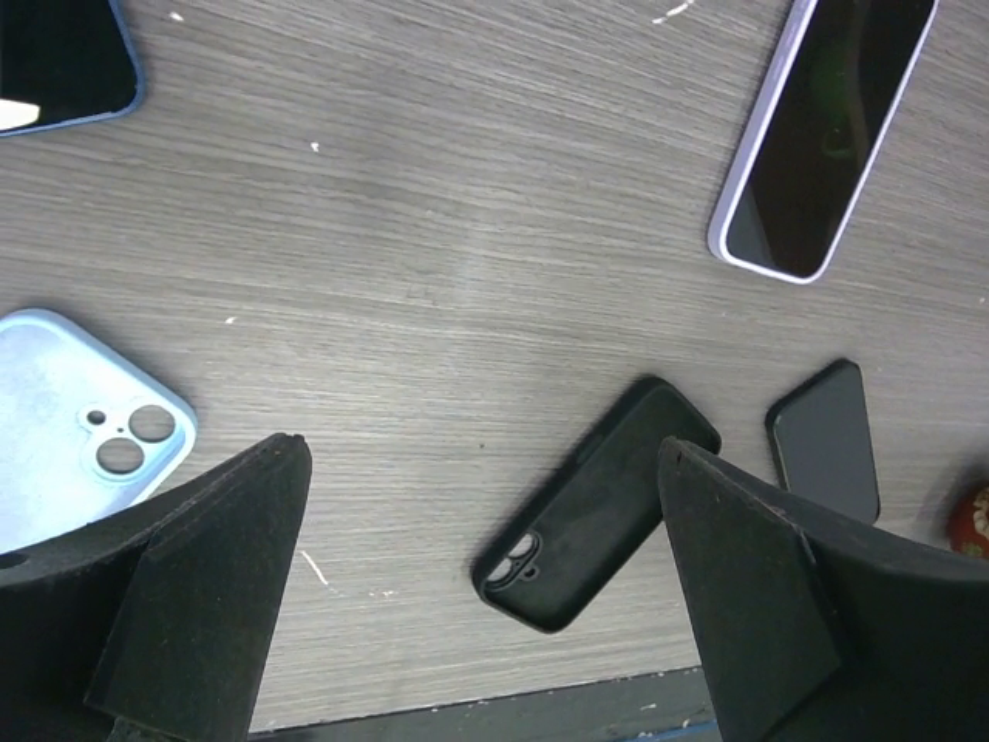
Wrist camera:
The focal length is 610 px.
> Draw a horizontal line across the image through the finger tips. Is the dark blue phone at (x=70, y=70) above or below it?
In the image, the dark blue phone at (x=70, y=70) is above the finger tips.
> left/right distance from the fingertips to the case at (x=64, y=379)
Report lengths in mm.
148 mm to the left.
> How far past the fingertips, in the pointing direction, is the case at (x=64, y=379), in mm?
Close to 54 mm.
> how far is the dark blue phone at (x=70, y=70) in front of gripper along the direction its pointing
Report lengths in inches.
The dark blue phone at (x=70, y=70) is 4.2 in ahead.
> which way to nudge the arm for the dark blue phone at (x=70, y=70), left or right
Easy: left.
